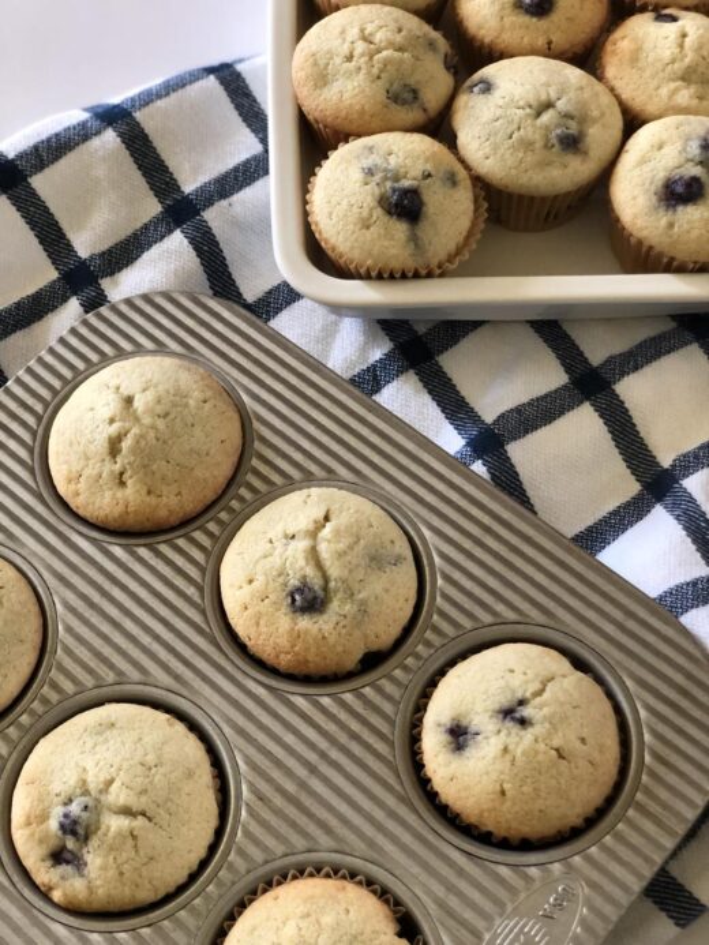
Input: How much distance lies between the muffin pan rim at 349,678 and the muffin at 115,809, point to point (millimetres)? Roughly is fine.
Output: 81
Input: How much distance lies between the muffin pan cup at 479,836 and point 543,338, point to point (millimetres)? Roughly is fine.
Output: 179
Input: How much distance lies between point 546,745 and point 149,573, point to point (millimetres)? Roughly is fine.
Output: 132
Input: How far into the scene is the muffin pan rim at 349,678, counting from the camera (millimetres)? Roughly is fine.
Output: 541
